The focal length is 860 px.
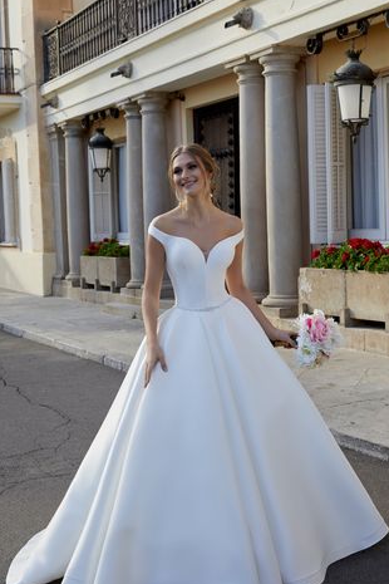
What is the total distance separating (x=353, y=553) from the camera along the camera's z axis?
3.80 meters

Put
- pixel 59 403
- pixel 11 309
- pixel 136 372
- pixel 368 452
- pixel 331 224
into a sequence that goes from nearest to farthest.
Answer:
pixel 136 372 → pixel 368 452 → pixel 59 403 → pixel 331 224 → pixel 11 309

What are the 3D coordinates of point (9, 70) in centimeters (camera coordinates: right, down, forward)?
(-400, -478, 1848)

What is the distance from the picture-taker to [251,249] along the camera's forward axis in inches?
437

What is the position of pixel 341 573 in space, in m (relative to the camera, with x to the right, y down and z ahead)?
(0.62, 1.19, 3.64)

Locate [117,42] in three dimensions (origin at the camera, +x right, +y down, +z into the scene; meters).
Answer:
(-1.30, -4.20, 14.38)

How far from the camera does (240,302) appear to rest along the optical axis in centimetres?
389

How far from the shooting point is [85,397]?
7742 millimetres

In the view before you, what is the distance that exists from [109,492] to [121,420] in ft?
0.99

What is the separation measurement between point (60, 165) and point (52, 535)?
572 inches

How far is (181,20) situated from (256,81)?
1872mm

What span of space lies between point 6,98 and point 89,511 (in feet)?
52.1

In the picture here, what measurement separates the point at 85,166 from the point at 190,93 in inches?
164

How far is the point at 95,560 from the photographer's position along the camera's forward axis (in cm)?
348

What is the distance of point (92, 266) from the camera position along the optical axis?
1583 centimetres

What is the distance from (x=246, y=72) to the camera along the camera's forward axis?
1090cm

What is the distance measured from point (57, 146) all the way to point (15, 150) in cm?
187

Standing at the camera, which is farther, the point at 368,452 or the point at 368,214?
the point at 368,214

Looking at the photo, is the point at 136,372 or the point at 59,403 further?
the point at 59,403

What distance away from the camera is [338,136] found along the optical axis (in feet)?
33.1

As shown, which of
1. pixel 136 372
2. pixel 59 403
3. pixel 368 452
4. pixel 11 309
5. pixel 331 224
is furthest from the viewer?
pixel 11 309

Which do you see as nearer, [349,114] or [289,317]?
[349,114]

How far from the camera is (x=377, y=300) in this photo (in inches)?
343
